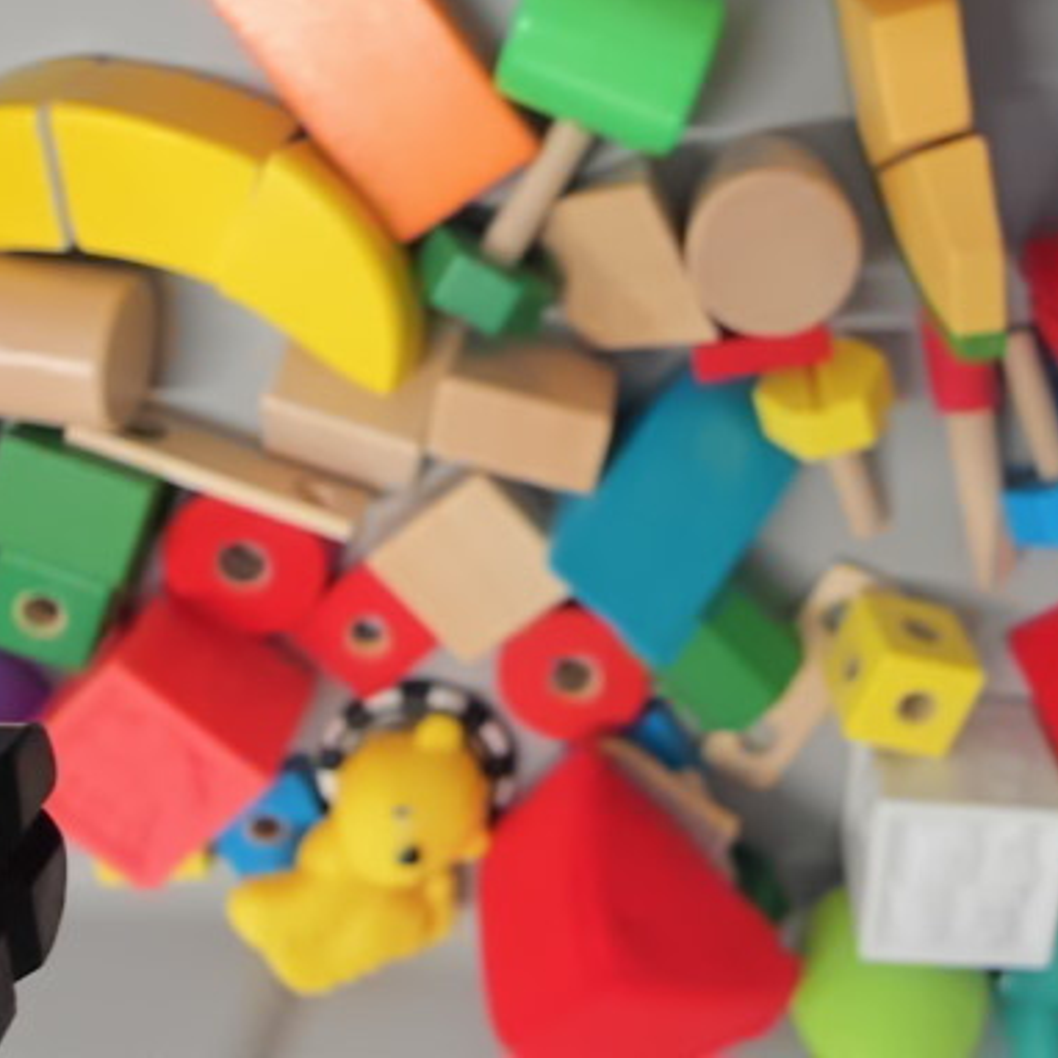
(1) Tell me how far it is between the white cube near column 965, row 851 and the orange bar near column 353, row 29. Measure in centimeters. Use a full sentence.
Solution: Taking depth into account, the white cube near column 965, row 851 and the orange bar near column 353, row 29 are 27.3cm apart.
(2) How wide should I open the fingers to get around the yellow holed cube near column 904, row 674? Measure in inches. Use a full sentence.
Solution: Edge to edge, the yellow holed cube near column 904, row 674 spans 1.7in.
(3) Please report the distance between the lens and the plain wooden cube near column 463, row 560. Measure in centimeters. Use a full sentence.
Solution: The distance from the camera to the plain wooden cube near column 463, row 560 is 39.6cm.
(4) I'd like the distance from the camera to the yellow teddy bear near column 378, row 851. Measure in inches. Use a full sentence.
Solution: From the viewpoint of this photo, the yellow teddy bear near column 378, row 851 is 16.1in away.
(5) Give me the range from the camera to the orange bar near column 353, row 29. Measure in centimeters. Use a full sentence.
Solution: The distance from the camera to the orange bar near column 353, row 29 is 33.9cm.
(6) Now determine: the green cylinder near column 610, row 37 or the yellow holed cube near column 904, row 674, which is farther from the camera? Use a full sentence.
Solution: In terms of distance to the camera, between the green cylinder near column 610, row 37 and the yellow holed cube near column 904, row 674 the larger belongs to the yellow holed cube.
